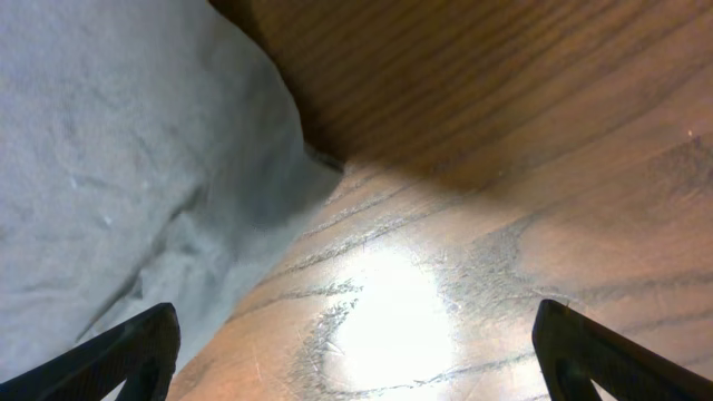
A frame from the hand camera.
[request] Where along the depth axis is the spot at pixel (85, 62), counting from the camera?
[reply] 5.8 inches
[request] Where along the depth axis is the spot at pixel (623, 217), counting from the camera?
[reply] 5.0 inches
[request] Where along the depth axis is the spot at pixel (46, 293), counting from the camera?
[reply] 7.1 inches
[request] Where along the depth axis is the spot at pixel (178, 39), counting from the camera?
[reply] 5.5 inches
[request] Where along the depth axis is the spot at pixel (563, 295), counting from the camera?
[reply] 5.4 inches
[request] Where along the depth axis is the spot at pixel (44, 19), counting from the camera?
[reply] 5.7 inches
